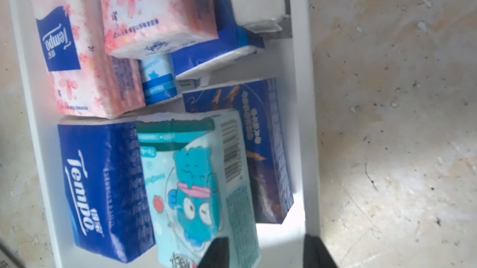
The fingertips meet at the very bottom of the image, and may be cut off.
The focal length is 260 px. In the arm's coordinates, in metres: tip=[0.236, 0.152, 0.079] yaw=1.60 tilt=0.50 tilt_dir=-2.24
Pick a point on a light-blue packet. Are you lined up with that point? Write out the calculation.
Light-blue packet: at (196, 191)
Where the gripper would land: (285, 205)
Offset right in the image ≈ -0.032 m
Offset up in the image ≈ 0.013 m
Image right, in the arm's axes = (cos(yaw), sin(yaw)) = (cos(1.60), sin(1.60)) = (-0.029, 1.000)
Image up, in the arm's axes = (-sin(yaw), cos(yaw)) = (-1.000, -0.029)
Move = offset right × image right + offset up × image up = -0.032 × (-0.029, 1.000) + 0.013 × (-1.000, -0.029) = (-0.012, -0.032) m
Target = tip + move = (0.236, 0.152) + (-0.012, -0.032) = (0.224, 0.120) m
Distance to move = √((-0.012)² + (-0.032)²) = 0.034 m
Lined up (within 0.02 m)? 0.034 ≥ 0.02, so no
